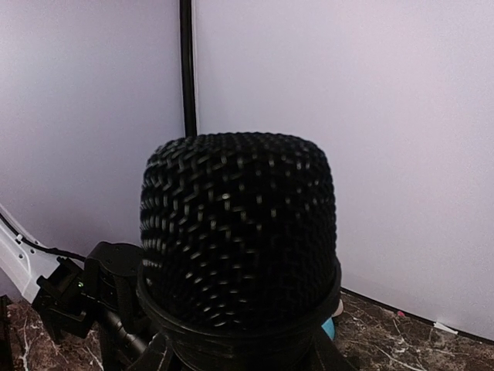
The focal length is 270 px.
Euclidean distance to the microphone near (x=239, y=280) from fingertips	5.4 cm
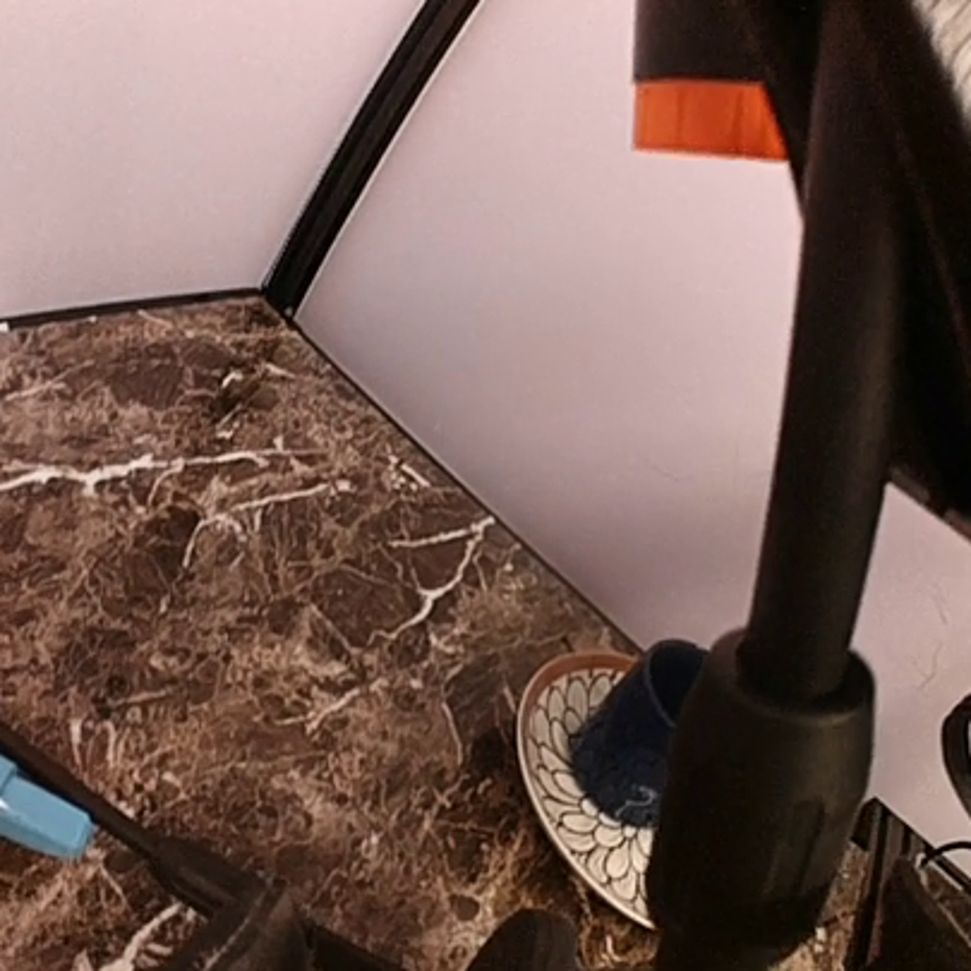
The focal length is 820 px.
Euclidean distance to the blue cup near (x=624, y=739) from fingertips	36.6 cm
